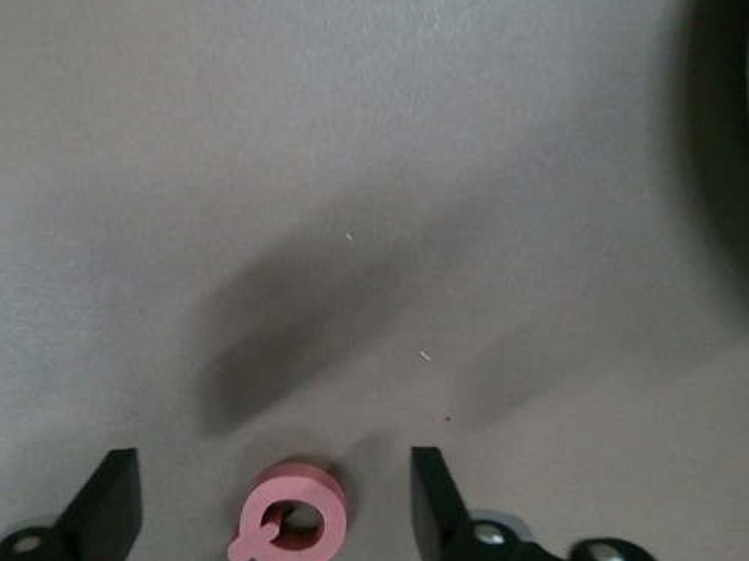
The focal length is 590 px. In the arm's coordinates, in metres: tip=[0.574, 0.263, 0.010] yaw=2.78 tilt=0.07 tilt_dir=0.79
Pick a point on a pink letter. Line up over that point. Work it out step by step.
Pink letter: at (293, 511)
Where the gripper would land: (278, 440)
Offset right in the image ≈ 0.004 m
Offset up in the image ≈ -0.025 m
Image right, in the arm's axes = (cos(yaw), sin(yaw)) = (cos(2.78), sin(2.78)) = (-0.935, 0.354)
Image up, in the arm's axes = (-sin(yaw), cos(yaw)) = (-0.354, -0.935)
Move = offset right · image right + offset up · image up = 0.004 · (-0.935, 0.354) + (-0.025) · (-0.354, -0.935) = (0.005, 0.025) m
Target = tip + move = (0.574, 0.263) + (0.005, 0.025) = (0.579, 0.288) m
Distance to move = √(0.005² + 0.025²) = 0.025 m
Lined up to begin with (within 0.02 m)? 0.025 ≥ 0.02, so no
